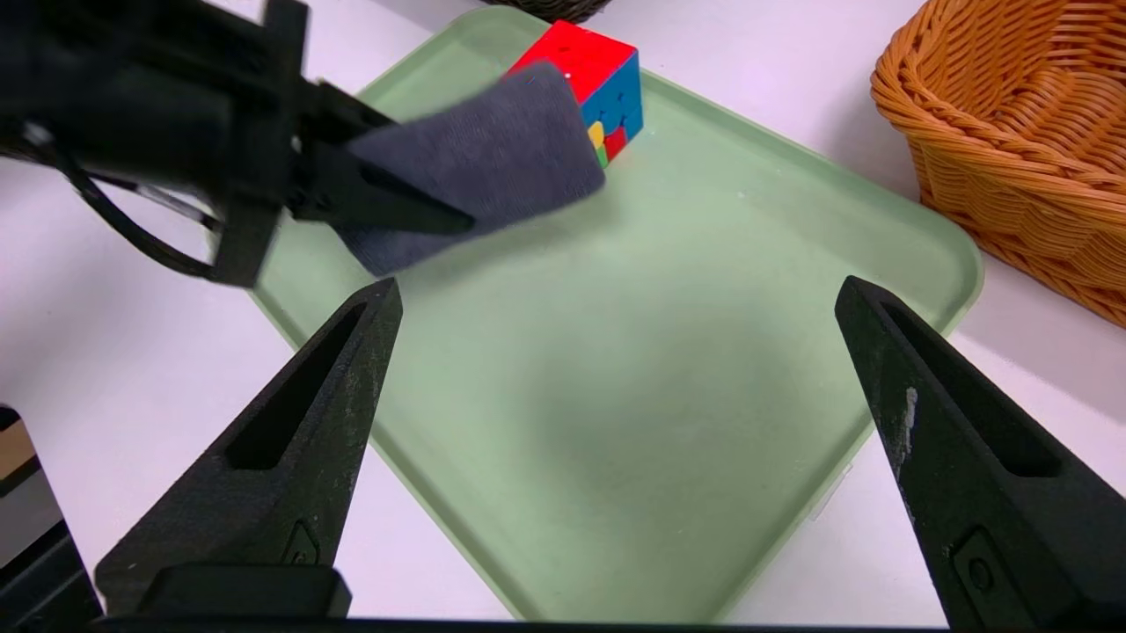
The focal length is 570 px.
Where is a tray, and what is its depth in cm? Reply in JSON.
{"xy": [623, 427], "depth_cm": 26.4}
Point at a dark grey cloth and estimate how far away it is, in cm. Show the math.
Pixel: (498, 155)
Endpoints: (435, 114), (484, 233)
Span in pixels = √((484 - 435)² + (233 - 114)²) = 129 px
Actual span ≈ 5.4 cm
Distance from the camera = focal length · actual span / span in pixels = 570 · 5.4 / 129 = 23.9 cm
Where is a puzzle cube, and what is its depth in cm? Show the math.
Pixel: (592, 58)
Endpoints: (546, 32), (640, 128)
Span in pixels = √((640 - 546)² + (128 - 32)²) = 134 px
Actual span ≈ 7.6 cm
Distance from the camera = focal length · actual span / span in pixels = 570 · 7.6 / 134 = 32.3 cm
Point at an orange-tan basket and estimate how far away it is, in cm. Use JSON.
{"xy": [998, 80], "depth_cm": 29.4}
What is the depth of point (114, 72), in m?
0.16
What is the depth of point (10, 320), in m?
0.37
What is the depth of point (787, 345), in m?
0.27
